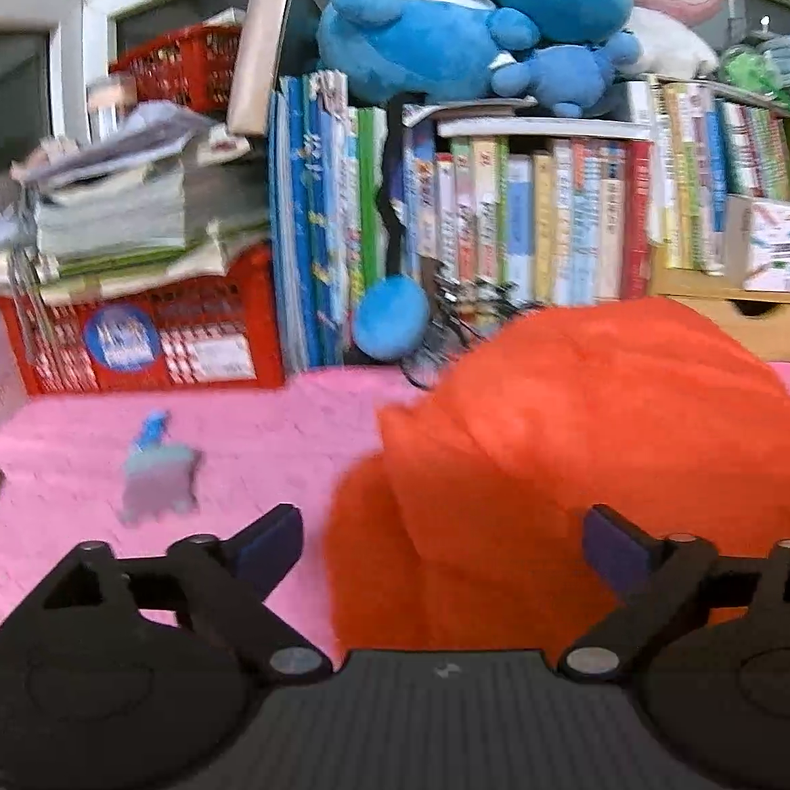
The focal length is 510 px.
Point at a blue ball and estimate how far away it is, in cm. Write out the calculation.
Pixel: (393, 311)
Endpoints: (374, 359), (407, 277)
Apparent size = √((407 − 374)² + (359 − 277)²) = 88 px
Actual size ≈ 7.8 cm
Distance from the camera = focal length × actual size ÷ apparent size = 510 × 7.8 ÷ 88 = 45.2 cm
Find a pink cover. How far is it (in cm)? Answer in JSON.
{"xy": [269, 449], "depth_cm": 38.4}
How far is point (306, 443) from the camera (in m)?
0.391
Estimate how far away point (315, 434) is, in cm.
40.5
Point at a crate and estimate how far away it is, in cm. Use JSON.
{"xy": [202, 332], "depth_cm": 44.9}
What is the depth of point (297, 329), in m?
0.468
